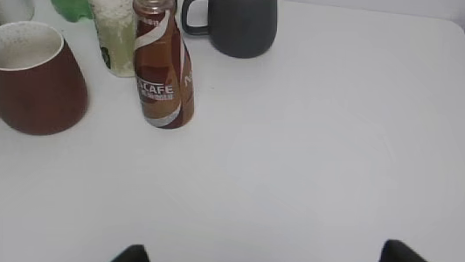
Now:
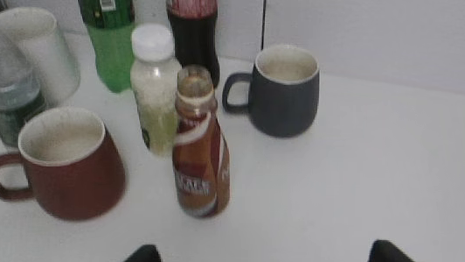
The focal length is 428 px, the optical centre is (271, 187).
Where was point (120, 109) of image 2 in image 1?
[78, 35]
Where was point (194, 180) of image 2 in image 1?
[157, 85]
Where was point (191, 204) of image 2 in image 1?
[156, 113]
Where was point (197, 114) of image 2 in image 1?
[155, 12]
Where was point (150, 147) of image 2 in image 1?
[111, 67]
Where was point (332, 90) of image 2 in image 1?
[291, 15]
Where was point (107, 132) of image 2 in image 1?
[65, 44]
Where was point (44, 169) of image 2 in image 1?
[4, 75]
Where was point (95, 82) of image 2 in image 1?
[50, 11]
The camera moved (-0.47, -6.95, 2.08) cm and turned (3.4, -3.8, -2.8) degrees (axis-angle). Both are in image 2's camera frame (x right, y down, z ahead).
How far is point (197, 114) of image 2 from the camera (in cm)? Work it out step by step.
Same point in image 1: (155, 12)
Lens distortion: small
Corrected for the turn = (155, 12) rotated by (-3.4, 3.8, 2.8) degrees = (195, 39)
Disparity in y = 39 - 114 = -75 px
Pixels from centre = 39 - 187 = -148 px
Depth = (focal length * move down - pixels from centre * move ahead) / disparity = (428 * (-6.95) - (-148) * 2.08) / (-75) = (-2974.6 - (-307.84)) / (-75) = -2666.76 / (-75) = 35.6 cm
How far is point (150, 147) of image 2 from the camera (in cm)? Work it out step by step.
Same point in image 1: (111, 67)
Lens distortion: small
Corrected for the turn = (111, 67) rotated by (-3.4, 3.8, 2.8) degrees = (150, 90)
Disparity in y = 90 - 147 = -57 px
Pixels from centre = 90 - 187 = -97 px
Depth = (focal length * move down - pixels from centre * move ahead) / disparity = (428 * (-6.95) - (-97) * 2.08) / (-57) = (-2974.6 - (-201.76)) / (-57) = -2772.84 / (-57) = 48.6 cm
